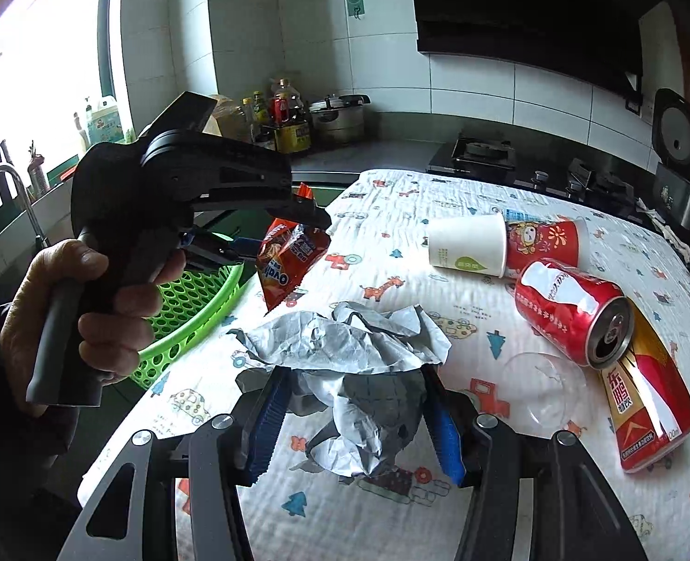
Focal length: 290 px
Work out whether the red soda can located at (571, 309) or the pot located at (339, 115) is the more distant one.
I'd go with the pot.

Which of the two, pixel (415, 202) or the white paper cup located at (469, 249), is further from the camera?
My answer is pixel (415, 202).

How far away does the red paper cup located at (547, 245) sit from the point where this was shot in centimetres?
22.7 cm or so.

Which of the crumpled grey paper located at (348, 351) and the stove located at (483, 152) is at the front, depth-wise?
I'd say the crumpled grey paper.

